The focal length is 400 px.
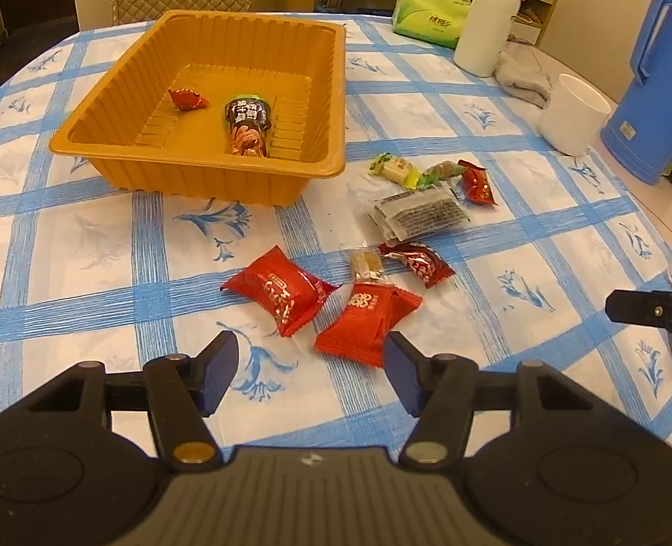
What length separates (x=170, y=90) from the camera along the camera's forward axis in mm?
340

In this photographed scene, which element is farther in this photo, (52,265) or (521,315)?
(521,315)

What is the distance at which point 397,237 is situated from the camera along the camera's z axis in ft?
0.969

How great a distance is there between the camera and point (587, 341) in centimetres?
28.5

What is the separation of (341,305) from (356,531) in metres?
0.223

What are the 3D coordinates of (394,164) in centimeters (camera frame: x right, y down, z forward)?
(5.3, -9.6, 34.2)

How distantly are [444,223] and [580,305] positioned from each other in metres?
0.151

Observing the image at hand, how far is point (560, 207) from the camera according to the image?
14.80 inches

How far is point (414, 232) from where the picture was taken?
0.289 m

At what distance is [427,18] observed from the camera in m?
0.524

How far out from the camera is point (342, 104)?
0.291 meters

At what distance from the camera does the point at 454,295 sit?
288 mm

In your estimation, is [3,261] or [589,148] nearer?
[3,261]

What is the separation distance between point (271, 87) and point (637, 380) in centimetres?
47.5

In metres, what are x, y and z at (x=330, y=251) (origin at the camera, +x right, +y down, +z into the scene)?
(-0.004, -0.016, 0.291)

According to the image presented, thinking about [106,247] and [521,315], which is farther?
[521,315]

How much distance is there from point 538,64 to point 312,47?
0.526 metres

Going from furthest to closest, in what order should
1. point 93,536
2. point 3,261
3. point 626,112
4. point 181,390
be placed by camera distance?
point 626,112 > point 3,261 > point 181,390 > point 93,536

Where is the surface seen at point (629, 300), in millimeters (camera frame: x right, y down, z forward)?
(166, 19, 178)

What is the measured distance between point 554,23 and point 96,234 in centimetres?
153.3

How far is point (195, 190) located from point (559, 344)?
0.310 meters

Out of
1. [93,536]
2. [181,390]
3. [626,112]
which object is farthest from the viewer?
[626,112]

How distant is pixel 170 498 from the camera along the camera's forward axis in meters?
0.048
